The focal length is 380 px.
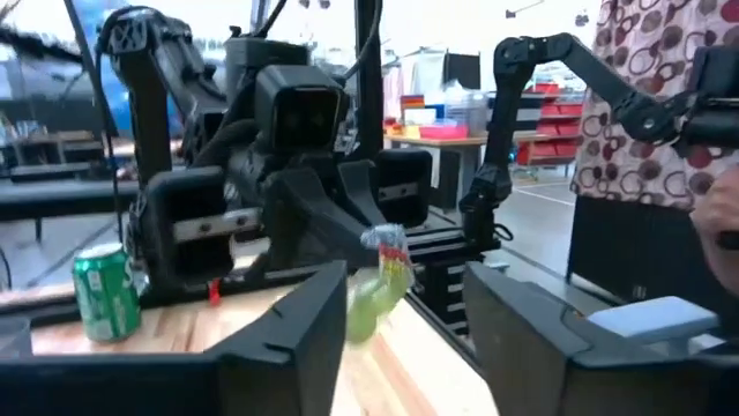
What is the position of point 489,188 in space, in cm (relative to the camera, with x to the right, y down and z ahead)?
(23.1, -4.5, 74.5)

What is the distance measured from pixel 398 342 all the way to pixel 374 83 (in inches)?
16.11

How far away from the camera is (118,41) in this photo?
1.409 feet

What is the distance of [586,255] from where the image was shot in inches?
94.88

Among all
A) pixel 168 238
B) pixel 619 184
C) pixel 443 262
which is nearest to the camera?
pixel 168 238

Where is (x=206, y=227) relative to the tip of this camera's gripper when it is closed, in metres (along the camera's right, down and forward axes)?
(-0.102, -0.010, 0.097)

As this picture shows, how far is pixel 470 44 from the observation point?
4.062 m

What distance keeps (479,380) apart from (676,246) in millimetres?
2015

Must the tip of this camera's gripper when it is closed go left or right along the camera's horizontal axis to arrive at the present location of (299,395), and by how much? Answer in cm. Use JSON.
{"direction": "left", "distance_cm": 2.2}

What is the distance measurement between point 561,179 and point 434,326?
17.863 ft

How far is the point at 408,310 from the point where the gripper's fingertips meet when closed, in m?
0.469

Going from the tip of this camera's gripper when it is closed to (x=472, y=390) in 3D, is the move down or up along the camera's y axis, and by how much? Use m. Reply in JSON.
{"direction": "down", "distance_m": 0.168}

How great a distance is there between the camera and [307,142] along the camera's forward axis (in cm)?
24.9

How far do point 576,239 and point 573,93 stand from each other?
295.6 cm

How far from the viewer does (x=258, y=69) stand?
0.270 m

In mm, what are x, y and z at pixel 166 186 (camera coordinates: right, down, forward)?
(-104, -13, 187)

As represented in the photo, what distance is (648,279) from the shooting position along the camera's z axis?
6.586 ft

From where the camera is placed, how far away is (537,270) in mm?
2688

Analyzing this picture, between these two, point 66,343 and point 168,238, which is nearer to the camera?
point 168,238

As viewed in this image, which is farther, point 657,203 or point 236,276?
point 657,203

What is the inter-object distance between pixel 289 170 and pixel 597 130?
2508 mm

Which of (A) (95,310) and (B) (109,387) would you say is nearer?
(B) (109,387)

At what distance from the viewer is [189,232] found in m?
0.201

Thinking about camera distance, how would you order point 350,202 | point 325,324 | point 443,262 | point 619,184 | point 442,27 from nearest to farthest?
point 325,324, point 350,202, point 443,262, point 619,184, point 442,27

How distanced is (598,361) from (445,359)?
0.419 m

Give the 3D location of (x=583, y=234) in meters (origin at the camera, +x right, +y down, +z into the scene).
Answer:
(1.369, 0.146, 2.416)

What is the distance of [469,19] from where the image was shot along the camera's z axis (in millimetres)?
4016
